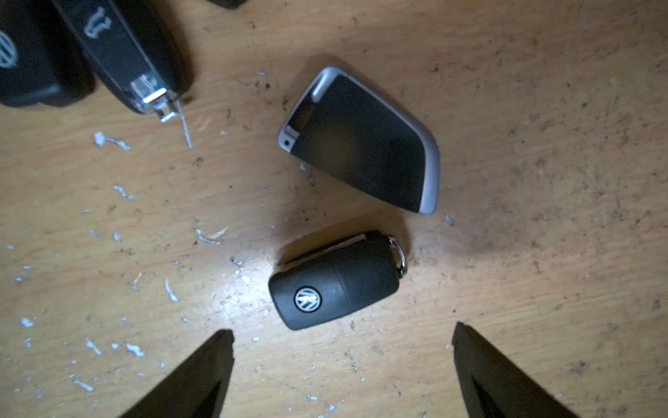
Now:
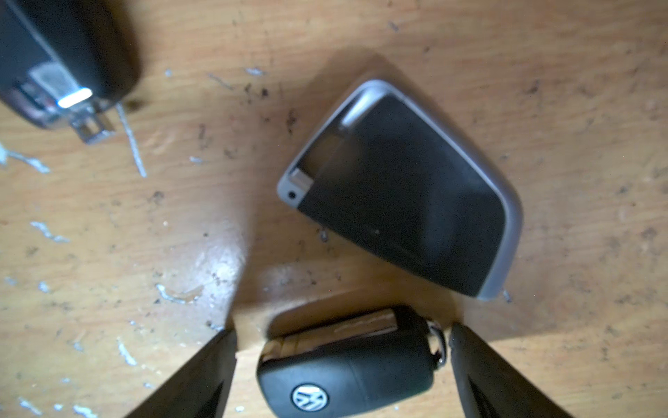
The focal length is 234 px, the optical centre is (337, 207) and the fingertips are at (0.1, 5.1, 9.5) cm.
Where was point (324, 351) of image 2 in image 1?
[316, 261]
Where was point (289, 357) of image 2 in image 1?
[292, 269]
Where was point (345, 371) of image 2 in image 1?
[331, 273]
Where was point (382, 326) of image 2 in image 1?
[355, 239]
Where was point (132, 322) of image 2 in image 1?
[176, 262]
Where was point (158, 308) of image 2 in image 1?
[195, 249]
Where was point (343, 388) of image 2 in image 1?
[331, 288]
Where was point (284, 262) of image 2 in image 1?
[285, 204]
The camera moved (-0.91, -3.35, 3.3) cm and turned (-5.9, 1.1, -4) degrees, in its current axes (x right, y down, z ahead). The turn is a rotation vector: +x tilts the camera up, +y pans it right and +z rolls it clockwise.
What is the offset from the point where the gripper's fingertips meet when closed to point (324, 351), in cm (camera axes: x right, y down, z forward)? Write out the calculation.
Match in image 1: (316, 261)
Lens distortion: small
With the camera's turn undone = (316, 261) rotated by (5.9, -1.1, 4) degrees = (309, 235)
Disparity in y = 235 - 351 = -116 px
Pixels from centre = 235 - 207 = 28 px
Depth = (focal length · move down - pixels from centre · move ahead) / disparity = (234 · (-3.35) - 28 · 3.3) / (-116) = (-783.9 - 92.4) / (-116) = -876.3 / (-116) = 7.6 cm
Right of the camera ≈ -0.4 cm
Down from the camera ≈ 4.4 cm
From the fingertips = (right, down, depth) - fingertips = (-0.4, 4.4, 7.6) - (0.1, 5.1, 9.5) = (-0.5, -0.7, -1.9) cm
Would closing now pinch that exact spot? maybe
